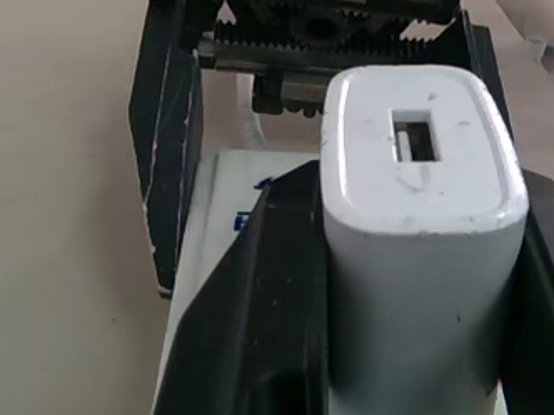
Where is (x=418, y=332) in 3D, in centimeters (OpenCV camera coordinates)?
(1.6, 1.4, 7.2)

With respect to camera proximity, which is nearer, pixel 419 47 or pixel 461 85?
pixel 461 85

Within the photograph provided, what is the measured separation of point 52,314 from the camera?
0.153 meters

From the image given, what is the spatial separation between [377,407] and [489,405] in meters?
0.015

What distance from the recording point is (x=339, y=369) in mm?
78

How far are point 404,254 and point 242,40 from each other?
0.107 m

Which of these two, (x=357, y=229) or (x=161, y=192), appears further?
(x=161, y=192)

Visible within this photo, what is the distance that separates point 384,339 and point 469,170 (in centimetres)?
2.1

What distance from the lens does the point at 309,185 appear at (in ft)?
0.272

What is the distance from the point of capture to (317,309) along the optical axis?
0.209 ft

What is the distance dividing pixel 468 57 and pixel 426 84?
75 mm

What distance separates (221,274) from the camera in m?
0.070

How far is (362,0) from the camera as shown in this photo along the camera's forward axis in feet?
0.492

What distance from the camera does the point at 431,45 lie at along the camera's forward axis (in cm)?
16.3

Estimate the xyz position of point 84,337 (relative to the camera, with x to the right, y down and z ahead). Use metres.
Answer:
(-0.040, 0.027, 0.148)

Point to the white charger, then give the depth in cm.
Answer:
(411, 230), 6.5 cm

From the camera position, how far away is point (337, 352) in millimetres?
77
